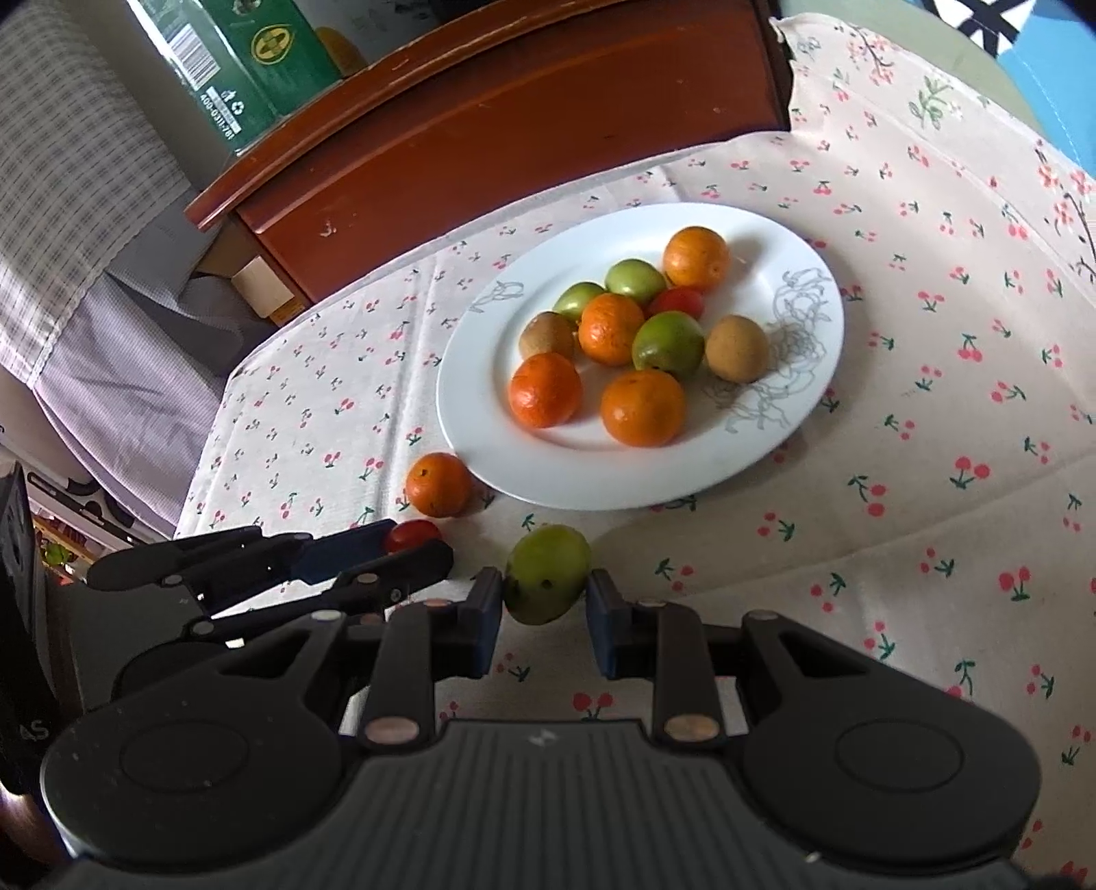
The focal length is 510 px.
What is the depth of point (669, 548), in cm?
17.9
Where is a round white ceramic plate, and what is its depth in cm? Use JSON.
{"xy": [778, 283], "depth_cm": 21.7}
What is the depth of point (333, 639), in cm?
8.0
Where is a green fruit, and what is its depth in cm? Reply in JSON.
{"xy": [549, 561], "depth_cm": 13.7}
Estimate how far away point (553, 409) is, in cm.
21.6
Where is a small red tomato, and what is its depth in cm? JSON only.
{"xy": [412, 532], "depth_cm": 21.2}
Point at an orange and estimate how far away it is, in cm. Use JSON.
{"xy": [641, 403], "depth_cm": 18.7}
